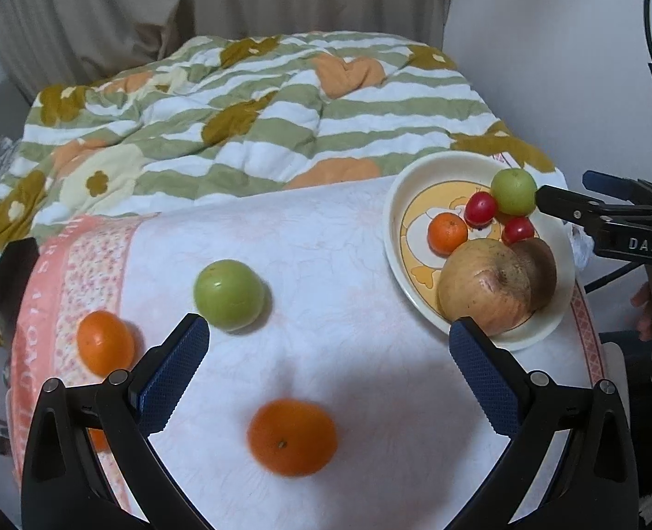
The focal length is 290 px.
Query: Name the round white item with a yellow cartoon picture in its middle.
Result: A plate or shallow bowl
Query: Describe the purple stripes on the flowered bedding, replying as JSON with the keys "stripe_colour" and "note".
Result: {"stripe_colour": "green and white", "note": "The stripes are not purple."}
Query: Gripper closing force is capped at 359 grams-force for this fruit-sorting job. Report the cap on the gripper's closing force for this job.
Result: The closing force is capped at 359 grams-force.
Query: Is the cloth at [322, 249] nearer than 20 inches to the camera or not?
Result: yes
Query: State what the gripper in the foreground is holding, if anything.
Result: Nothing; its jaws are open
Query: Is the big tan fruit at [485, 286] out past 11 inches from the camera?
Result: no
